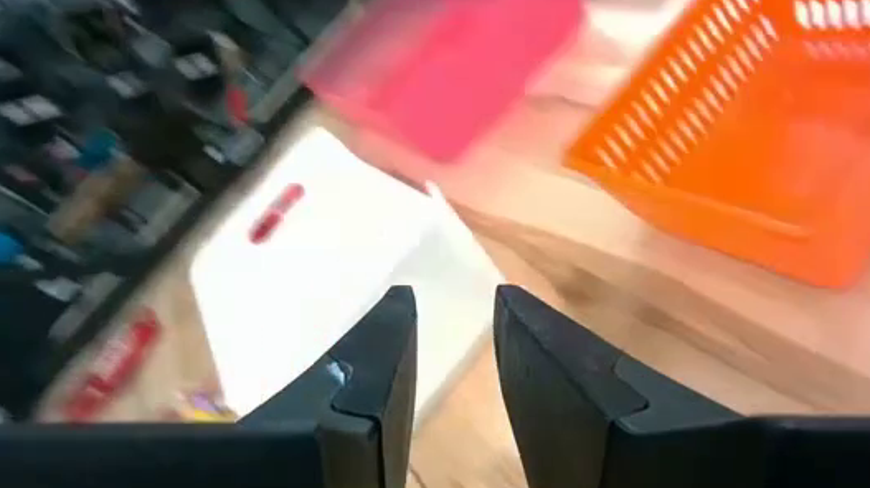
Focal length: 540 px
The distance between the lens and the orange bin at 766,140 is 24.0 cm.
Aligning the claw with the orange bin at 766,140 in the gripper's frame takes 14.7 cm to the right and 0.7 cm up.
